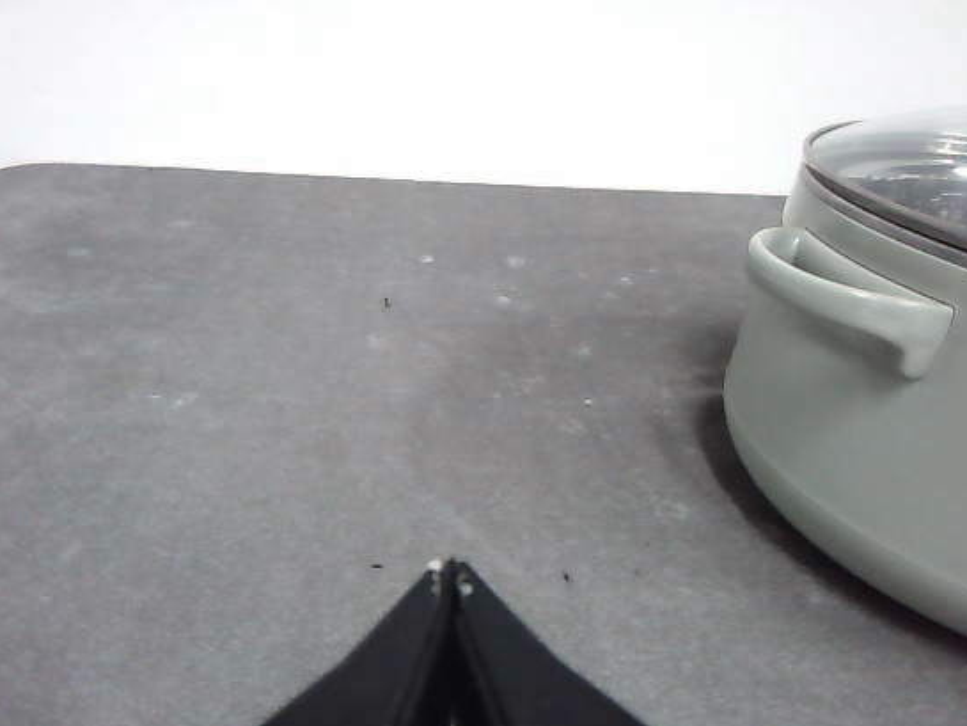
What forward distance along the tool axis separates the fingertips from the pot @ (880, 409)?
Roughly 0.143 m.
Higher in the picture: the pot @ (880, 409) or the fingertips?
The pot @ (880, 409) is higher in the picture.
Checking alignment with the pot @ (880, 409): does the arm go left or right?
It's right for the pot @ (880, 409).
